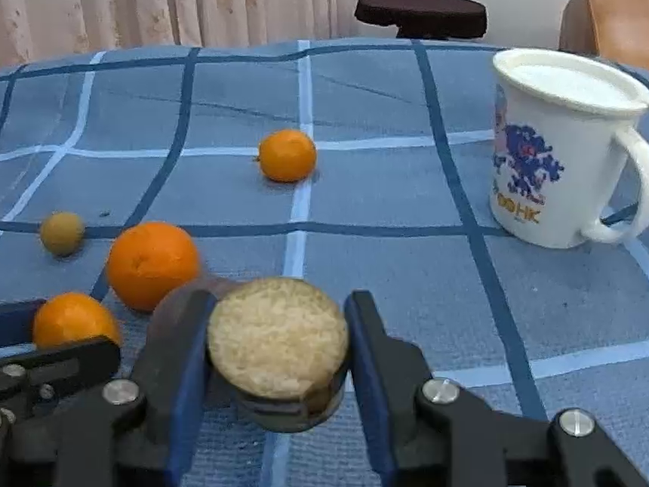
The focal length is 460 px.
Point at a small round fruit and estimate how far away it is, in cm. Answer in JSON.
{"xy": [284, 153], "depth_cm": 30.7}
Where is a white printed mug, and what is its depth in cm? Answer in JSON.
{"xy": [569, 112], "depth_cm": 19.2}
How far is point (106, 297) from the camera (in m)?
0.229
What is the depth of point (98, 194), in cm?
32.0
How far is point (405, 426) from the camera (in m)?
0.070
